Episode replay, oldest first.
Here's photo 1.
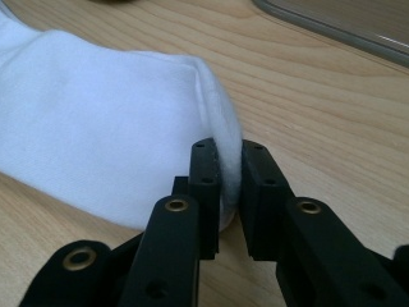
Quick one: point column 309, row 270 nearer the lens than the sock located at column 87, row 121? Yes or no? yes
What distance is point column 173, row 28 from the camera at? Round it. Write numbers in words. seventeen centimetres
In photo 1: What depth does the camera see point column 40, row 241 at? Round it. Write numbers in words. eleven centimetres
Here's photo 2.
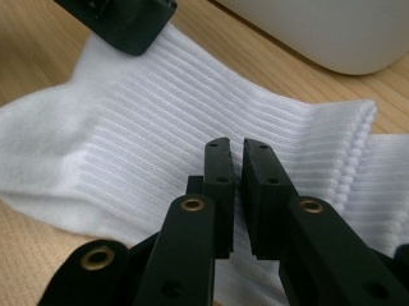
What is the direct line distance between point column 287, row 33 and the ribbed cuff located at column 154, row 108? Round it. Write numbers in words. nine centimetres
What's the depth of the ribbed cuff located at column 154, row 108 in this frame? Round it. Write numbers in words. eleven centimetres
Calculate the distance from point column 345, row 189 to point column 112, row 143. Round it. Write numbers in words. nine centimetres
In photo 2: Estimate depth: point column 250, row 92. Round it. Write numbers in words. twelve centimetres
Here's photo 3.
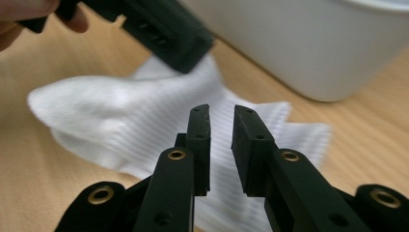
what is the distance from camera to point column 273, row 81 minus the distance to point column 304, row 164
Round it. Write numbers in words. eleven centimetres
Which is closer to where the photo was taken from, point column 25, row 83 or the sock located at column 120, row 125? the sock located at column 120, row 125
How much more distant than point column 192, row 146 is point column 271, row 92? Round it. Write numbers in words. ten centimetres
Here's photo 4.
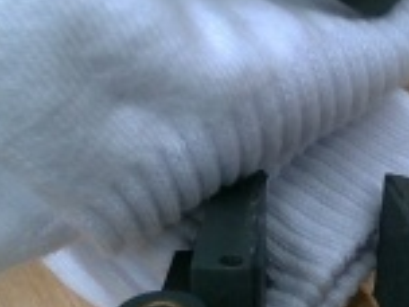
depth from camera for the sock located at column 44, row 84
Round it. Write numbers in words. seven centimetres
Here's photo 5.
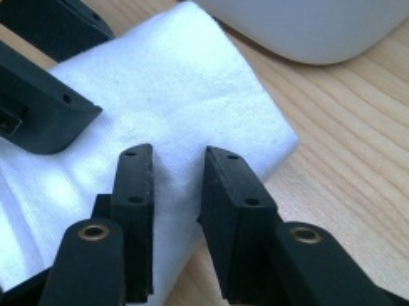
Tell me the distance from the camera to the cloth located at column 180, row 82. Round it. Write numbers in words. eleven centimetres
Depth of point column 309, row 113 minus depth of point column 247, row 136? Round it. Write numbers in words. four centimetres
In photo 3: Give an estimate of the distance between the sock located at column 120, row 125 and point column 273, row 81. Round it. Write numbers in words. thirteen centimetres
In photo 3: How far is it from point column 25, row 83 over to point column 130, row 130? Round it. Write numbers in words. fifteen centimetres
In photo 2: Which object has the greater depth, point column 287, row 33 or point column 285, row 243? point column 287, row 33
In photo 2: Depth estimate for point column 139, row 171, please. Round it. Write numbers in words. ten centimetres
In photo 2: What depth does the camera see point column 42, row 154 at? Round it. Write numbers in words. eleven centimetres
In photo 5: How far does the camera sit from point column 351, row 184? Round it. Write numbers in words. fourteen centimetres
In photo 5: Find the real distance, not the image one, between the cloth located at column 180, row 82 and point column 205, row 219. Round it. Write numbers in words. four centimetres
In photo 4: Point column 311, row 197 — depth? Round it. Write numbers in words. ten centimetres
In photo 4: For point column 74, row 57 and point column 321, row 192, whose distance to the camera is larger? point column 321, row 192
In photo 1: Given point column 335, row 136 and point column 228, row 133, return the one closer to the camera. point column 228, row 133
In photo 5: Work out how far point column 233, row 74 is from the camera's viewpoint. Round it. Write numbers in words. twelve centimetres
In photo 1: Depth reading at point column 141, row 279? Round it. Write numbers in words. five centimetres
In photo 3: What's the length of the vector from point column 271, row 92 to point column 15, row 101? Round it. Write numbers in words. twenty-one centimetres
